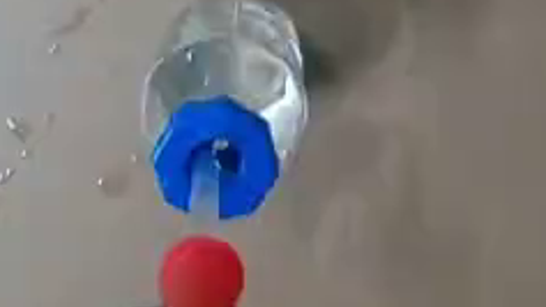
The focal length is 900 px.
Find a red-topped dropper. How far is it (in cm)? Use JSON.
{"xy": [203, 275], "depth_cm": 15.9}
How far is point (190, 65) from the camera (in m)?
0.28
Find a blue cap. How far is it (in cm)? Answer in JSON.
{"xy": [217, 132], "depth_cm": 24.8}
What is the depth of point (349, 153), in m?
0.36
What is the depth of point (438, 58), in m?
0.35
